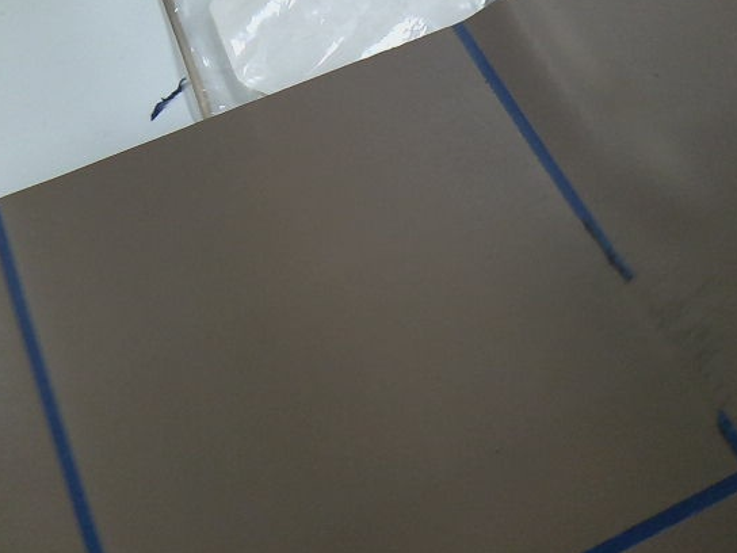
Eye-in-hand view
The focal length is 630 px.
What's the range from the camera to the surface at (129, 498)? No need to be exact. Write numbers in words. sixteen inches
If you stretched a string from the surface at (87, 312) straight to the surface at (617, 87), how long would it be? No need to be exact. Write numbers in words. seventeen inches
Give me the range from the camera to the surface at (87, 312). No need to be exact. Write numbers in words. seventeen inches
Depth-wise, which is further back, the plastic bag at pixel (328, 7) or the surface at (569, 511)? the plastic bag at pixel (328, 7)
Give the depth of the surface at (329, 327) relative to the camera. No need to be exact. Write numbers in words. seventeen inches
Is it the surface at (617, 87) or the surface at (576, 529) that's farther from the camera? the surface at (617, 87)
